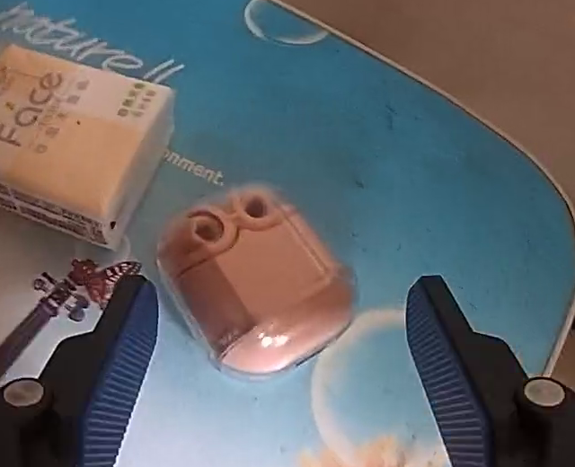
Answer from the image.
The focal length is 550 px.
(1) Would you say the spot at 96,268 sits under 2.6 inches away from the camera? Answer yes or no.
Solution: no
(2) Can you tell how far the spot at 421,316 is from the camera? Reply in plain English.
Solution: The camera sees the spot at 421,316 at a depth of 110 millimetres.
